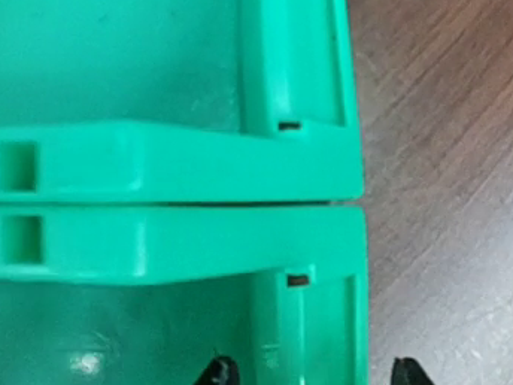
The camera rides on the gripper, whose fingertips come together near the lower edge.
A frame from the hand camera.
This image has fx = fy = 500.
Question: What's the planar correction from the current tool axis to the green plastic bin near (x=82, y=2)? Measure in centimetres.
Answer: 7.3 cm to the left and 6.2 cm up.

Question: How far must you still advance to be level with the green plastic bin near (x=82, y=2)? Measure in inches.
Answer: ~3.2 in.

